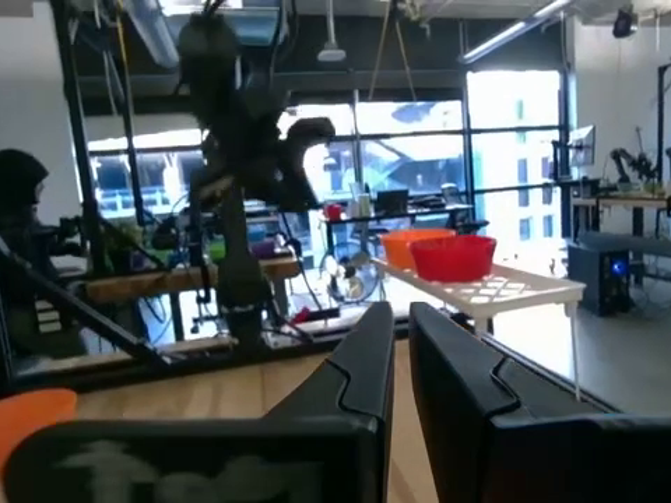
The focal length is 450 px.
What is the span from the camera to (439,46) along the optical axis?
14.157ft

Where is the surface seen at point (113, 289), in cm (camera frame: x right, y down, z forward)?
(-78.7, 13.7, 167.9)

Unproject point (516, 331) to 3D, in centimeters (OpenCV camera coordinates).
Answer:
(134.1, 59.4, 327.7)

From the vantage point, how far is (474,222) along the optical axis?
423.8 cm

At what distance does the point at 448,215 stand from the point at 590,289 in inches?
52.41

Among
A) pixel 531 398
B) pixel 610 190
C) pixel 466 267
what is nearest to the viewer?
pixel 531 398

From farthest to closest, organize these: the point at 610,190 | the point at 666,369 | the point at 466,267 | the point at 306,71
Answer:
the point at 306,71 > the point at 610,190 > the point at 666,369 > the point at 466,267

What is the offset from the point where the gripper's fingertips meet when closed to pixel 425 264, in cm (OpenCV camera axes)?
(9.7, -0.1, 46.2)

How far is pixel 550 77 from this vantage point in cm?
436.5

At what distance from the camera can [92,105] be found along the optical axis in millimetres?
3521

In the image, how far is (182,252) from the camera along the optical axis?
6.084 feet

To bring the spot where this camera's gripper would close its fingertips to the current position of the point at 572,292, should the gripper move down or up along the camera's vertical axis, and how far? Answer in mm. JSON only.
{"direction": "down", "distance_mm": 25}

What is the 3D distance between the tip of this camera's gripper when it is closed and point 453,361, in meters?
0.034

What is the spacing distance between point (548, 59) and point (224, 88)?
484.0cm

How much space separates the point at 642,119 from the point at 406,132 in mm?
2181

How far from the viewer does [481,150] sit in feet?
14.287

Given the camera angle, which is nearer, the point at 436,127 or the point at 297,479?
the point at 297,479

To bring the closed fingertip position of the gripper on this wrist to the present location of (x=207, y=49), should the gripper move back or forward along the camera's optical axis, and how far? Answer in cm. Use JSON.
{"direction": "forward", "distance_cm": 36.0}

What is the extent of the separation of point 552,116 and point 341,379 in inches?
198.32

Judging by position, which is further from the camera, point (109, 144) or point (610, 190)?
point (610, 190)

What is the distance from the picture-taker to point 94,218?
184.1 cm

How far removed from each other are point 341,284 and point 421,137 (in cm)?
163.4

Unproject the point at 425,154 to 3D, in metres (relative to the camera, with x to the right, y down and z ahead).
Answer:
(0.865, -0.926, 4.290)

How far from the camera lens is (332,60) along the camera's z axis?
4.152 metres

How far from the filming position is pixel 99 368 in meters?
0.765

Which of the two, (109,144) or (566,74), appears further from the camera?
(566,74)

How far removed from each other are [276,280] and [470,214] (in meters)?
3.008
